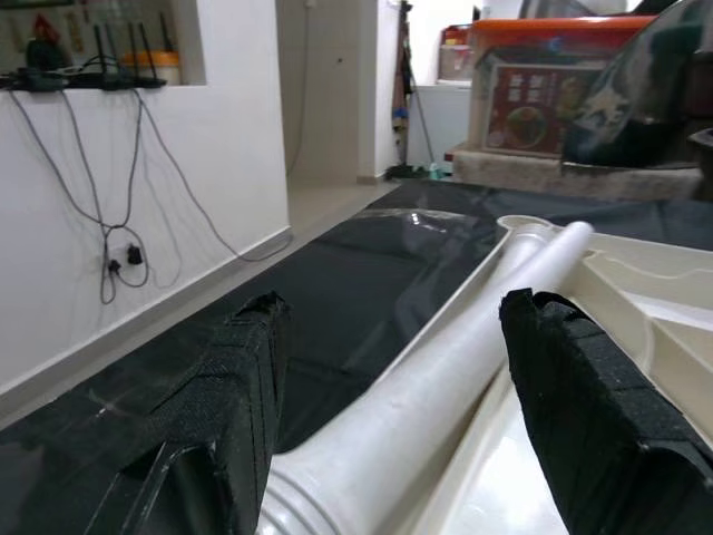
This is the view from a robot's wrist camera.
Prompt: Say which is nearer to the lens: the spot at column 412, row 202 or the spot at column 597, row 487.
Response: the spot at column 597, row 487

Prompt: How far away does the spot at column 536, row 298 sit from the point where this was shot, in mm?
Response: 96 millimetres

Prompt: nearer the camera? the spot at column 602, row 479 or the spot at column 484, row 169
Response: the spot at column 602, row 479

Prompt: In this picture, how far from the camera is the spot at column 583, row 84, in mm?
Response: 922 millimetres

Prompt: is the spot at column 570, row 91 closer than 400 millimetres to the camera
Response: no

